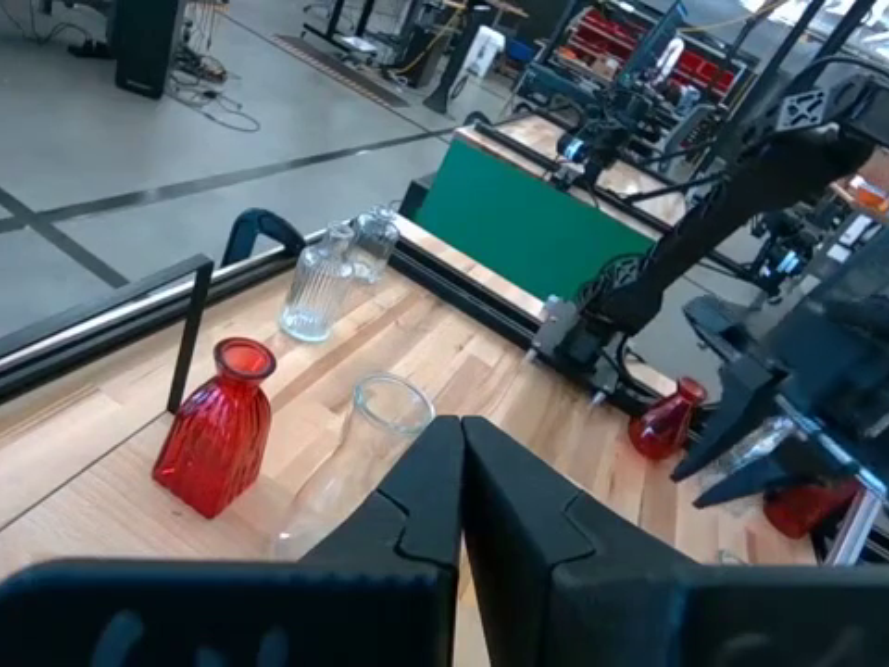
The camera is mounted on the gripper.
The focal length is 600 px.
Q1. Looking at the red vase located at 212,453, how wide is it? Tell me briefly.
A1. I'd say 5.6 cm.

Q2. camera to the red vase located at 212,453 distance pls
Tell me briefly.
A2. 37.2 cm from the camera.

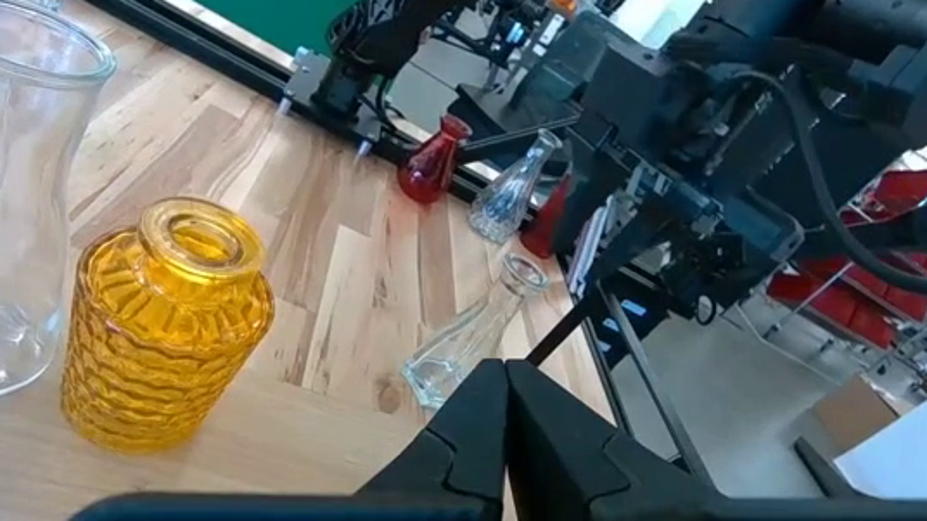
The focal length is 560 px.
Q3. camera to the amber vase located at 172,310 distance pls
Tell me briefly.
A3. 20.0 cm from the camera.

